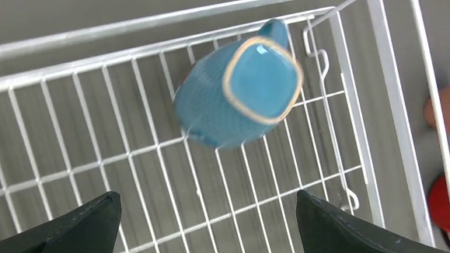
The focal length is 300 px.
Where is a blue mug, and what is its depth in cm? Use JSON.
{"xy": [242, 88], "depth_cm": 18.7}
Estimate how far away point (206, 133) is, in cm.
24.2
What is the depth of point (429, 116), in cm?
40.5
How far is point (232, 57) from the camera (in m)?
0.18
